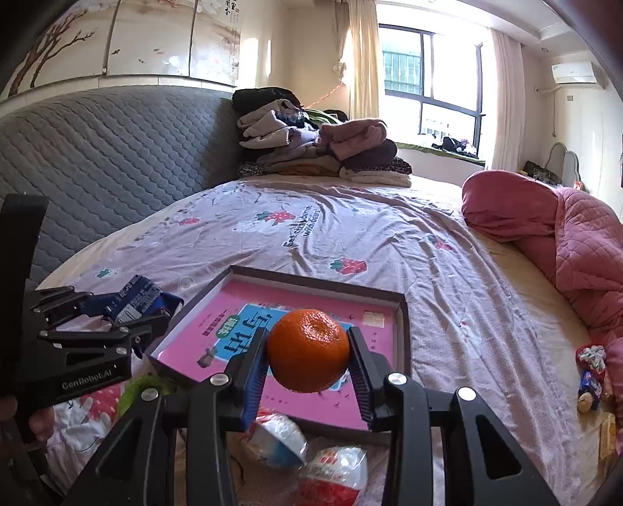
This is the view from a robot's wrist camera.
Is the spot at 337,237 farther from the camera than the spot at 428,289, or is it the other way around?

the spot at 337,237

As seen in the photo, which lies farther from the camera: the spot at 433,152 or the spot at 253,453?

the spot at 433,152

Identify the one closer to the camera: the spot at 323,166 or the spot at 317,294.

the spot at 317,294

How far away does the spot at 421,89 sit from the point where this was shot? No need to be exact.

2294 millimeters

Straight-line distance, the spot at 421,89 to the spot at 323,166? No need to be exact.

2675 millimeters

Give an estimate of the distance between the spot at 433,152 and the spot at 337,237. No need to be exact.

2521 millimeters

